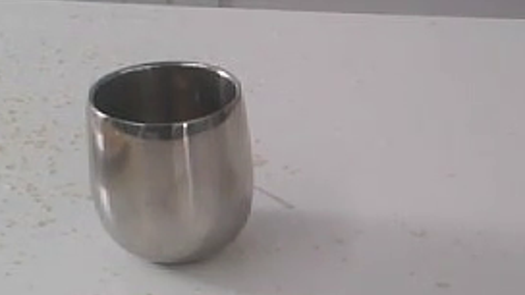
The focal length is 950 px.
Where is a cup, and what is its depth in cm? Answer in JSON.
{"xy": [168, 159], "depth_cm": 41.6}
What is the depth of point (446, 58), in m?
0.664
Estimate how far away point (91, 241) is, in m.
0.478
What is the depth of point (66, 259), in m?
0.465
